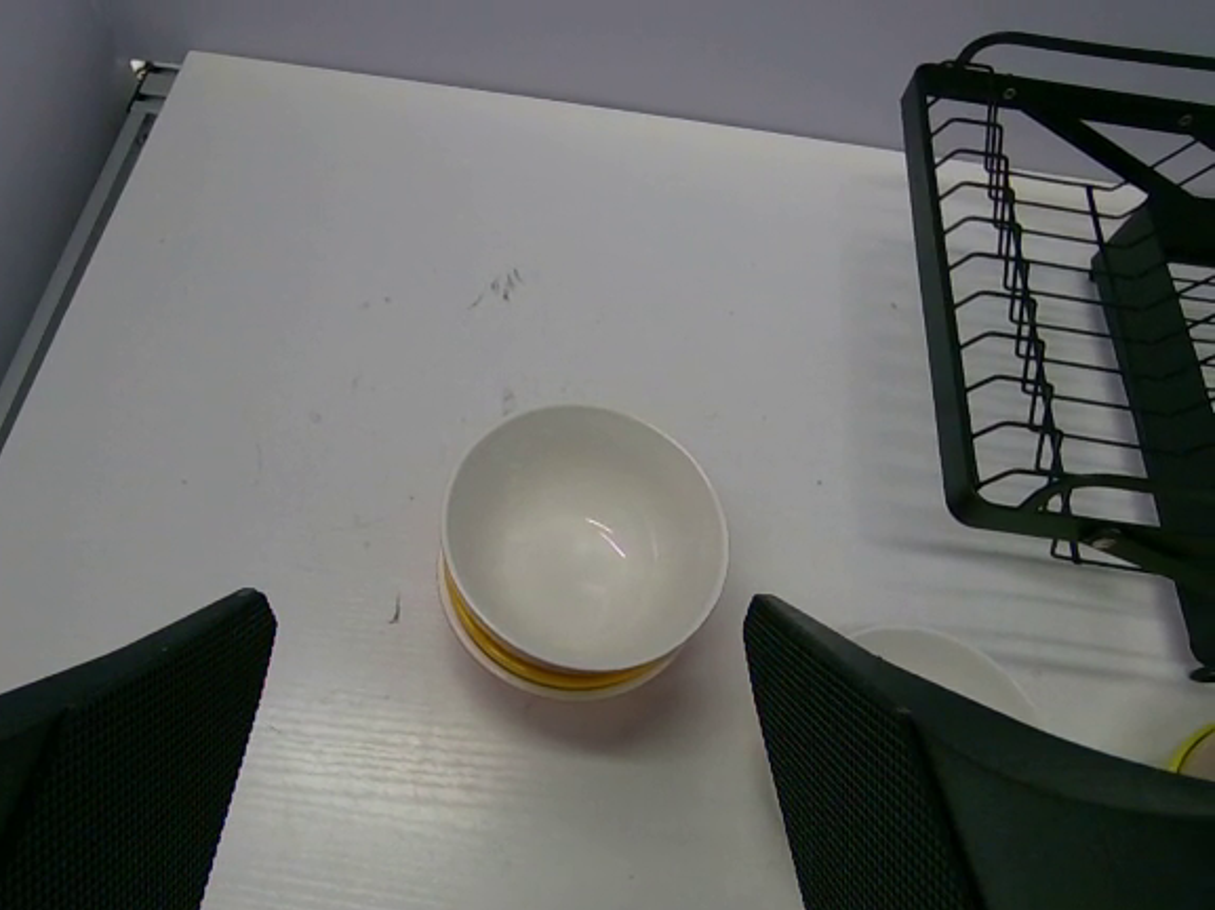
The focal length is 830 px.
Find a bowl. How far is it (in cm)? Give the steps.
Location: (586, 531)
Edge pixels: (584, 407), (584, 696)
Span in the image = 696 - 407 = 289 px
True span ≈ 12.0 cm
Distance = focal length * true span / span in the image = 830 * 12.0 / 289 = 34.5 cm
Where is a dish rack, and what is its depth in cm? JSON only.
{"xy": [1068, 272], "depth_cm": 53.4}
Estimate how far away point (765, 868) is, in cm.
36.8
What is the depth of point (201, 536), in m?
0.419
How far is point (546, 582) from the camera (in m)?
0.369
